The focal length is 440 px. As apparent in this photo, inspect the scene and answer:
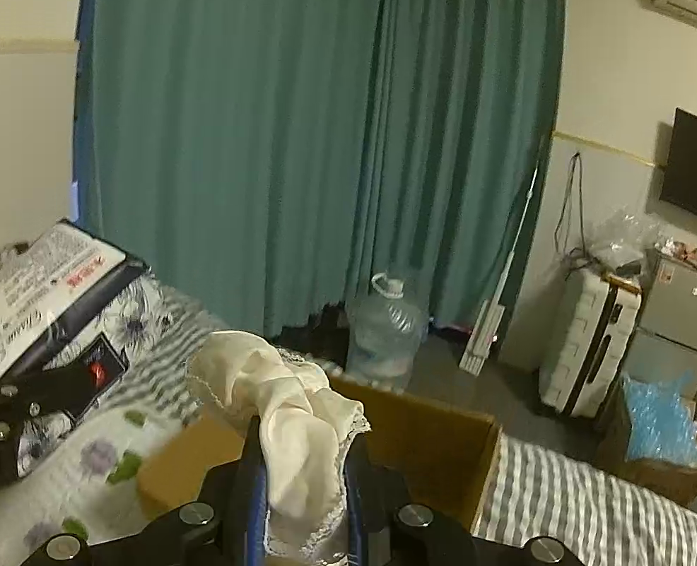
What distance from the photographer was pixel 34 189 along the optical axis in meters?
0.735

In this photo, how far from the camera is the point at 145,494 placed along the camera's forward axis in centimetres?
24.1

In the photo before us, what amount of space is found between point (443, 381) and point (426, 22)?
1753 mm

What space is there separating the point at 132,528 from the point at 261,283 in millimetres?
1419

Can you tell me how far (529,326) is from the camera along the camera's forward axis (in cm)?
200.5

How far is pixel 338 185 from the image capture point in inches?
80.07

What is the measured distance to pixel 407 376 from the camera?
1.715m

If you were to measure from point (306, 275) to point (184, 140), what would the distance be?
0.961 metres

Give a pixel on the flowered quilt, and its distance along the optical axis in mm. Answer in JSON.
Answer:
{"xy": [22, 515], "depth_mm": 283}

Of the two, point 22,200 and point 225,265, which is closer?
point 22,200

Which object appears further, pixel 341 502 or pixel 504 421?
pixel 504 421

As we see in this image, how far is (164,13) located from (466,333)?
194.4cm

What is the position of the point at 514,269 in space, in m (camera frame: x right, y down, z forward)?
(0.802, -0.074, 1.997)

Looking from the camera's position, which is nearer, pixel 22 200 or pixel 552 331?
pixel 22 200

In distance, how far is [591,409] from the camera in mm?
1548

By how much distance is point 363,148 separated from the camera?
213.9cm

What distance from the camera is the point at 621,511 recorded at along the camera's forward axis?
0.378m

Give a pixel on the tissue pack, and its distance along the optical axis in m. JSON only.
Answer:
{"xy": [37, 310], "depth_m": 0.145}

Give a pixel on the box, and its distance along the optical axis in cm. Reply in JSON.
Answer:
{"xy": [440, 451], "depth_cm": 35.6}

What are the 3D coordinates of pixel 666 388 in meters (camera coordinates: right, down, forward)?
(1.100, 0.328, 1.169)
